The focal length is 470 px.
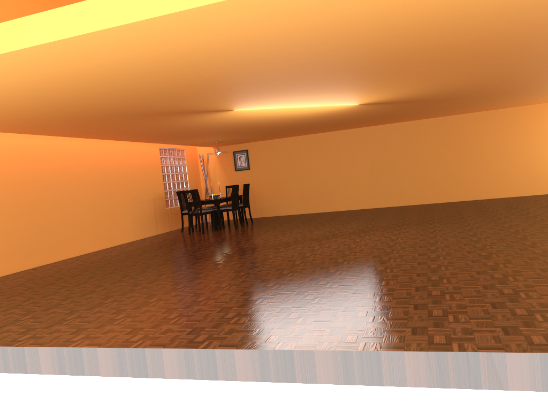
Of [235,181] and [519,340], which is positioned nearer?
[519,340]

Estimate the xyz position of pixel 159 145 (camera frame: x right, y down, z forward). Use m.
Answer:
(-2.31, -1.22, 9.61)

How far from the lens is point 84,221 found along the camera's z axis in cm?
734

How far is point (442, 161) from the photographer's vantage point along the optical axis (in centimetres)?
954

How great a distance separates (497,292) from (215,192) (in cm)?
869

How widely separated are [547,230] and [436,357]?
3569 mm

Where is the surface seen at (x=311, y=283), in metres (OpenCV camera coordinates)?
(0.29, 0.61, 3.71)

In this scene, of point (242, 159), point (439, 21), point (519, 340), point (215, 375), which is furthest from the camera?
point (242, 159)

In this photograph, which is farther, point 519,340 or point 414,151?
point 414,151

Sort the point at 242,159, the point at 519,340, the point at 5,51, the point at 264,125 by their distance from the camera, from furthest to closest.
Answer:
the point at 242,159, the point at 264,125, the point at 5,51, the point at 519,340

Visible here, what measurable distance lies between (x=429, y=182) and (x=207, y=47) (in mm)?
7560

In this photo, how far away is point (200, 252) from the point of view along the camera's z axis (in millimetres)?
6075

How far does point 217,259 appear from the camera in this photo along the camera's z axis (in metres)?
5.41

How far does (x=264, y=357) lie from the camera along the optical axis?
7.77 ft

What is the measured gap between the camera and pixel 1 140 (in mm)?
6024

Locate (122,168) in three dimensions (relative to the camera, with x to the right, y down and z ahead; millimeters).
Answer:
(-2670, -647, 8381)

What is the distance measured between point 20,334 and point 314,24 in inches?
107

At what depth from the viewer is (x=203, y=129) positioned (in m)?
7.37

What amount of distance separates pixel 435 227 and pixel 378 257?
193 cm

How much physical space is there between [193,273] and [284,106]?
2.42m

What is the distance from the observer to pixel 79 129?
235 inches

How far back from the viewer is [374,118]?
840cm

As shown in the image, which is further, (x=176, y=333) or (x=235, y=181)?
(x=235, y=181)
